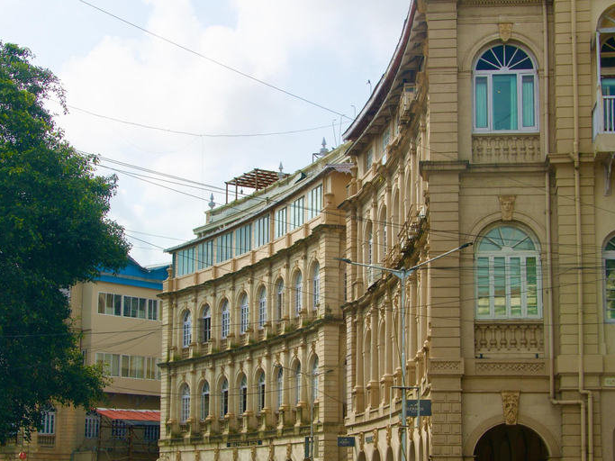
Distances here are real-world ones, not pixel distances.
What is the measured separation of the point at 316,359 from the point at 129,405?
2710cm

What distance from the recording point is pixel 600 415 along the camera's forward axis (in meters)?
29.0

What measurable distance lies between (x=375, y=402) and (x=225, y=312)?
2720 centimetres

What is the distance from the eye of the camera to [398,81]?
4103 centimetres

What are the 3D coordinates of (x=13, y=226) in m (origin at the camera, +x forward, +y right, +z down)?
(37.99, -10.54, -0.15)

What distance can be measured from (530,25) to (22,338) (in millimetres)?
21012

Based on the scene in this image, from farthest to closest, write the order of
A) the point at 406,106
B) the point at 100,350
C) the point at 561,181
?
the point at 100,350
the point at 406,106
the point at 561,181

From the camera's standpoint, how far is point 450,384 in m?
29.7

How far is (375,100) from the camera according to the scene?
45429 millimetres

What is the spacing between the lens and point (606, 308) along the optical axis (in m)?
29.9

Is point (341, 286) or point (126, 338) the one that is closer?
point (341, 286)

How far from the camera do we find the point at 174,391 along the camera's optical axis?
7493 cm

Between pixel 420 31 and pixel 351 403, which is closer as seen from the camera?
pixel 420 31

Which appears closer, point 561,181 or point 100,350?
point 561,181

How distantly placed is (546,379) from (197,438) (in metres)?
44.4

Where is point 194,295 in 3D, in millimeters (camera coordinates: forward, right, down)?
(74070, -7870, 4565)

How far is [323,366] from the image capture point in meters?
54.6

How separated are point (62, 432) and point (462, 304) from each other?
51.6 metres

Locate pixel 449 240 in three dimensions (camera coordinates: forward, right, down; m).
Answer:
(30.91, 4.14, 0.30)

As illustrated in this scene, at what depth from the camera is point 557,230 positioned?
30381 millimetres

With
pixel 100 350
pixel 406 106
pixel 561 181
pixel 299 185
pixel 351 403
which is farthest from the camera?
pixel 100 350

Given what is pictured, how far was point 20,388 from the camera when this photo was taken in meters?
38.8

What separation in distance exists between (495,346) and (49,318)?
1799cm
